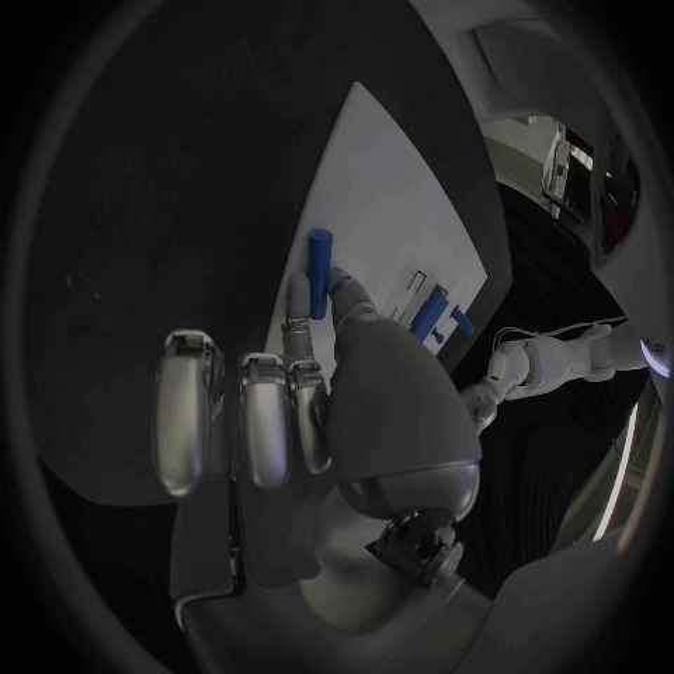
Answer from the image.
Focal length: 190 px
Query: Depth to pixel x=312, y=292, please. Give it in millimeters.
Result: approximately 130 millimeters
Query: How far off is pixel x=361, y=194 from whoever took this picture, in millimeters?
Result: approximately 113 millimeters
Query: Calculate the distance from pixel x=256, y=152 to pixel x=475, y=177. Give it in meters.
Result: approximately 0.226 meters
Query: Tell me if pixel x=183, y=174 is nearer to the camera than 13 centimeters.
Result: yes
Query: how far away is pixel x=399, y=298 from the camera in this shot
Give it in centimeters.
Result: approximately 18.0 centimeters
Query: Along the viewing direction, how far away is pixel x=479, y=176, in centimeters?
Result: approximately 15.1 centimeters
